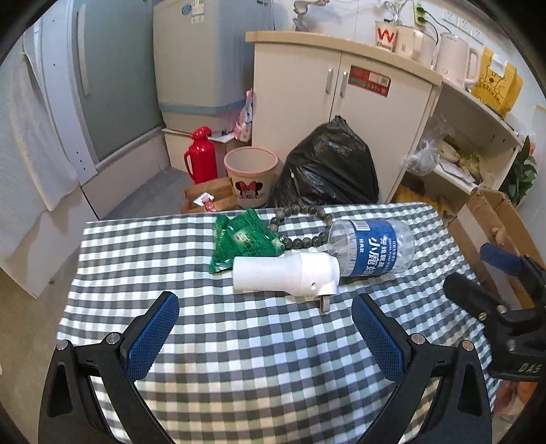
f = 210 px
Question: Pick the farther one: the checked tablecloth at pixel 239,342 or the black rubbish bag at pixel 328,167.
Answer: The black rubbish bag

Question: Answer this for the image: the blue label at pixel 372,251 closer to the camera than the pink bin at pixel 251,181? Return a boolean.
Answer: True

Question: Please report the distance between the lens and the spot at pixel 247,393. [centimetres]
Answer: Roughly 13.7cm

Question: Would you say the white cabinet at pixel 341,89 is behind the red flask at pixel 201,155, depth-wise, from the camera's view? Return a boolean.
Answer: False

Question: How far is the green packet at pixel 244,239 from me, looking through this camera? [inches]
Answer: Roughly 8.4in

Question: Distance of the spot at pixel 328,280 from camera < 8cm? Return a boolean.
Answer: False

